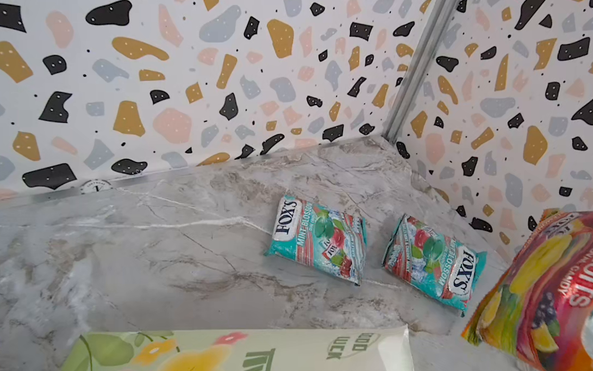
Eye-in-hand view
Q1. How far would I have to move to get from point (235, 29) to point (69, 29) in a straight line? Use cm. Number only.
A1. 19.9

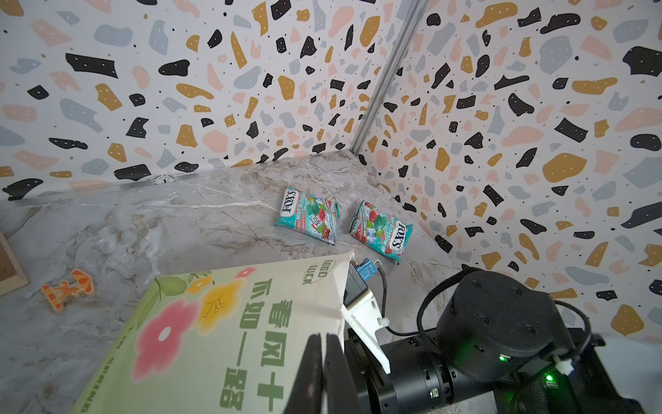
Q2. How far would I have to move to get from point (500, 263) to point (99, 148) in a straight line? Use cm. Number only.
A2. 94.6

